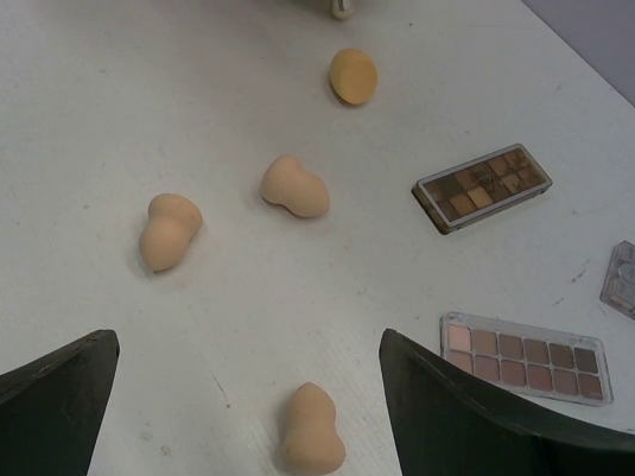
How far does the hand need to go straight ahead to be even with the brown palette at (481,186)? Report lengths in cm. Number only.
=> 25.2
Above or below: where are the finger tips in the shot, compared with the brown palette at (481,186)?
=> below
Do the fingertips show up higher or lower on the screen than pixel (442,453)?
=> higher
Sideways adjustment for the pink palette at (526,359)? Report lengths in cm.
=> right 20.2
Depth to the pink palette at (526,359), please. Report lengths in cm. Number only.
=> 35.0
